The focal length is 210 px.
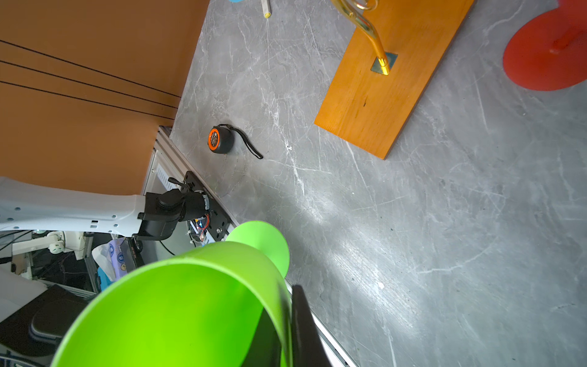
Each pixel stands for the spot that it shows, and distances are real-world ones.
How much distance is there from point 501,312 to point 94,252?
1.036 meters

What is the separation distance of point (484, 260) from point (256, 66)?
46.2 cm

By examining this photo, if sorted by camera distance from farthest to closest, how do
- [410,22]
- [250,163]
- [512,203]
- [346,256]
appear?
[250,163], [346,256], [410,22], [512,203]

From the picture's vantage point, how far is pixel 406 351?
0.294 metres

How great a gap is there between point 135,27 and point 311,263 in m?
0.640

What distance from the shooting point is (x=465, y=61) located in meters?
0.249

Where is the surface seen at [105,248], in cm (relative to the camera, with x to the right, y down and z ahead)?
(-66.5, 21.5, 71.1)

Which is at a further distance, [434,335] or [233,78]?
[233,78]

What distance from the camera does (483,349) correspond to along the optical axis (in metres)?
0.252

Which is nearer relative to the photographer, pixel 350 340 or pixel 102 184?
pixel 350 340

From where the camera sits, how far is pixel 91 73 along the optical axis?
46.4cm

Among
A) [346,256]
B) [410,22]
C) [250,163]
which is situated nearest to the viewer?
[410,22]

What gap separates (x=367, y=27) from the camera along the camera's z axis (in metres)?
0.212

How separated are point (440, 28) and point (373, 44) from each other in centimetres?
8.5

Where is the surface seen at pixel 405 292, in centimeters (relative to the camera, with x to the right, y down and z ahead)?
(15.2, 13.8, 29.1)

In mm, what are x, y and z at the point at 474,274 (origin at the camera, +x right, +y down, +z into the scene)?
(212, 99, 253)

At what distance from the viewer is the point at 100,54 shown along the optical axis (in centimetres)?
45.7

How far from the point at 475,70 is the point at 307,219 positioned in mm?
288

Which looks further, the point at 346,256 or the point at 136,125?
the point at 136,125

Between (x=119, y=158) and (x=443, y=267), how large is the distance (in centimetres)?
81.5

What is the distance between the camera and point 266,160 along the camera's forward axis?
0.413 m

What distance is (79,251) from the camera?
3.335 ft

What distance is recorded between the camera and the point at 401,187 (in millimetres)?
290
